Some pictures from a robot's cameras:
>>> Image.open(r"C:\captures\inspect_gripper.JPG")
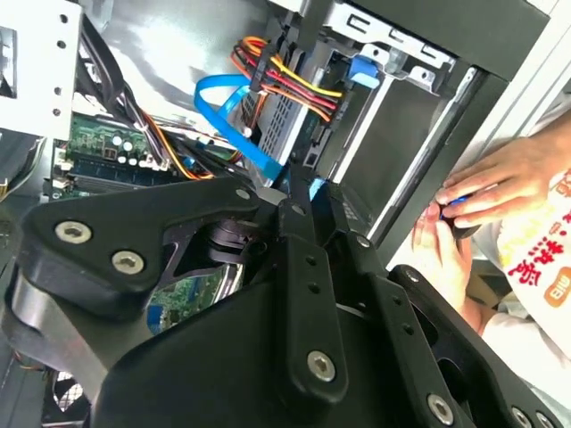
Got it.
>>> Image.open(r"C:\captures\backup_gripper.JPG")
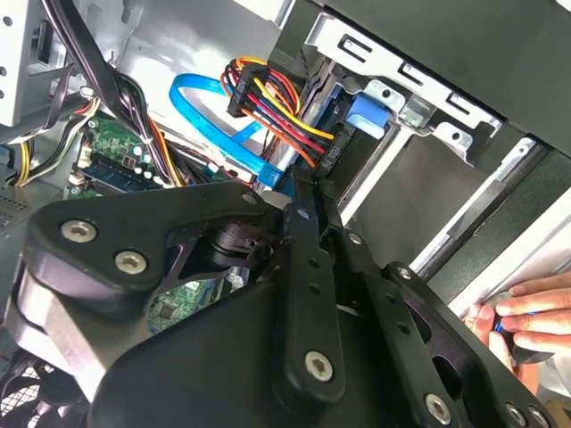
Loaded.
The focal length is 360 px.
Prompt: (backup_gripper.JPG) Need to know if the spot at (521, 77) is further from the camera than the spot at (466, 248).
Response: no

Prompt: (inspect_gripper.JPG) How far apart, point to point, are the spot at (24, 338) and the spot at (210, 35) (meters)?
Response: 0.293 m

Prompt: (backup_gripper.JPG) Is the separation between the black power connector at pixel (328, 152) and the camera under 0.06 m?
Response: no

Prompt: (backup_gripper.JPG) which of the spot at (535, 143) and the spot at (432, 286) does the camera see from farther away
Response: the spot at (432, 286)

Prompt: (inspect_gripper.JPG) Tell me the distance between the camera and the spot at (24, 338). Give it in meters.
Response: 0.073 m

